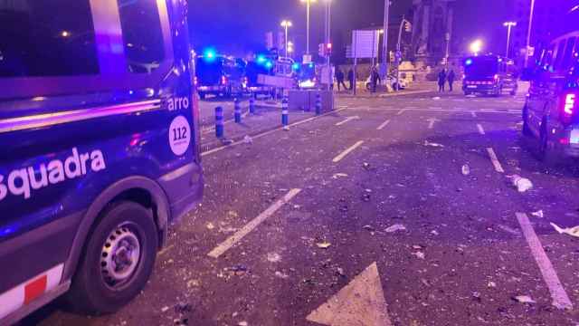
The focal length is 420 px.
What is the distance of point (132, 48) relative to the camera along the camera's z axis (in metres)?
3.62

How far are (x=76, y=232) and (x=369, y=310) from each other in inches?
96.4

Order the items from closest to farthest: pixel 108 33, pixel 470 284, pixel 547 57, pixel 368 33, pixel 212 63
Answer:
pixel 108 33 → pixel 470 284 → pixel 547 57 → pixel 212 63 → pixel 368 33

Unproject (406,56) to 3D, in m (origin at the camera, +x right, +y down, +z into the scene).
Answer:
(20.11, -18.24, 72.19)

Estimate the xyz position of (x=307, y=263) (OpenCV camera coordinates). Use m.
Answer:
(0.19, 1.08, 4.53)

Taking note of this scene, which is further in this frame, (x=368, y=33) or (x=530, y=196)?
(x=368, y=33)

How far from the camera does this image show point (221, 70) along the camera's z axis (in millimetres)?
29281

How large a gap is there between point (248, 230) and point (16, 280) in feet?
9.95

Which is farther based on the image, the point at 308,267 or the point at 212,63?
the point at 212,63

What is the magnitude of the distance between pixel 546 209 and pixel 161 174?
5527mm

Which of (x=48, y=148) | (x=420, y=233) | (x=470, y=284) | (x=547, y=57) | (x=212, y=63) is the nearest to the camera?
(x=48, y=148)

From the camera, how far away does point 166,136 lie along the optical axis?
13.5 ft

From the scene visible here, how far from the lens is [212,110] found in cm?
2180

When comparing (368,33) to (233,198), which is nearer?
(233,198)

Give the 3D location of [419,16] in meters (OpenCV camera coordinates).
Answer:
(22.47, -25.29, 72.81)

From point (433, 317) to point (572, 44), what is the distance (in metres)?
7.35

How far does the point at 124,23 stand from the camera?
353 cm

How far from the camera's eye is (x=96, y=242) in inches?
130

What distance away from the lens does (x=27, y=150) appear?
2641mm

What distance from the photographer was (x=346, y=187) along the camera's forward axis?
24.2 ft

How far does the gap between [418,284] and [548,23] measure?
271 ft

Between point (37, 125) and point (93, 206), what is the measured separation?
76 cm

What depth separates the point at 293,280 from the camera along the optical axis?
4160 mm
